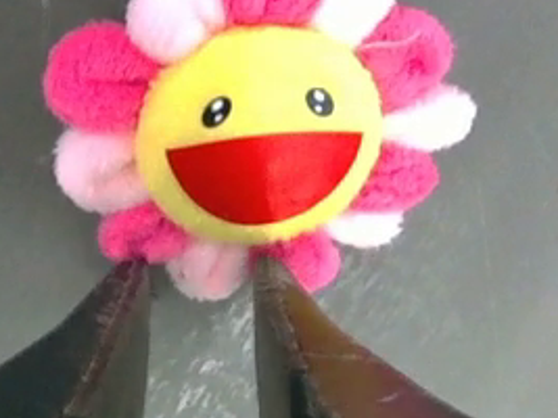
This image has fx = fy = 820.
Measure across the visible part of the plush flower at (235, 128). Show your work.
True size: about 6.1 cm
Endpoints: (103, 217), (416, 8)
Size in pixels = sqrt((416 - 103)^2 + (217 - 8)^2) = 376 px
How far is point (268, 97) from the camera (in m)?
0.118
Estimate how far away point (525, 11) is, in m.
0.152
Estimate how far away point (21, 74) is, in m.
0.138
